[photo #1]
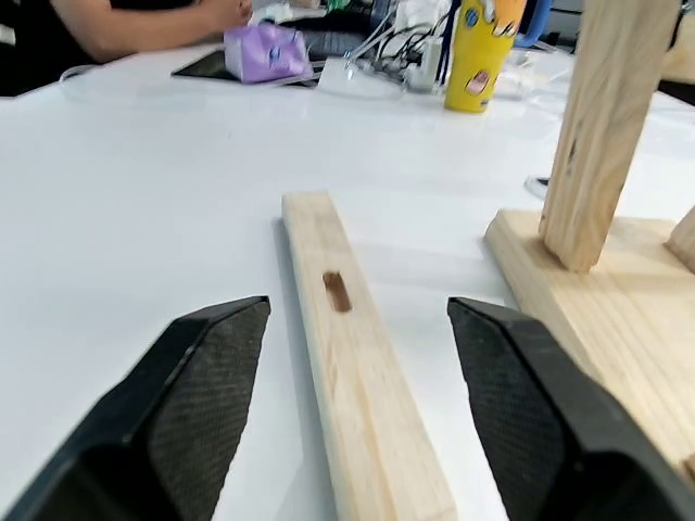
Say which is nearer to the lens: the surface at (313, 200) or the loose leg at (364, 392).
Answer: the loose leg at (364, 392)
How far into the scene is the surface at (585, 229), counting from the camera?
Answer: 176 mm
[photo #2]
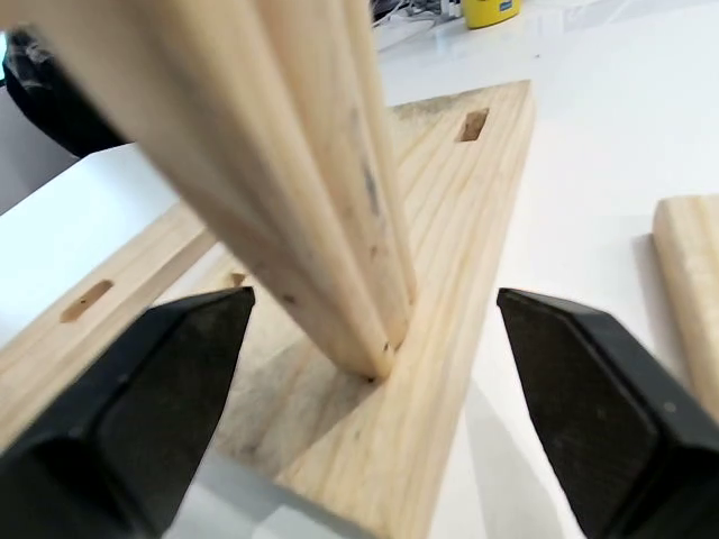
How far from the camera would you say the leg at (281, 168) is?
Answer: 55 mm
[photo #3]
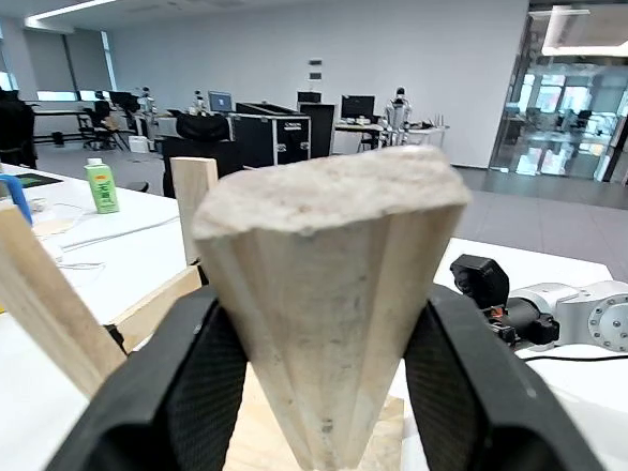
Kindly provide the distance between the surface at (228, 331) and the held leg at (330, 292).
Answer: 28 mm
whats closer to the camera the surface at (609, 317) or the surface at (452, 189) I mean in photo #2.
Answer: the surface at (609, 317)
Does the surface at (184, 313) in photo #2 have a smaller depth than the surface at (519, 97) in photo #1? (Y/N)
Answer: Y
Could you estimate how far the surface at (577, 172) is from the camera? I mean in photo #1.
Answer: 173 mm
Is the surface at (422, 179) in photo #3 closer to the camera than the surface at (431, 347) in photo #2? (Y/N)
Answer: Y
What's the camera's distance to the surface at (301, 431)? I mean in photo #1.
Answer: 134 mm
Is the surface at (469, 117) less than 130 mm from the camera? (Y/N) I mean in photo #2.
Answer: N
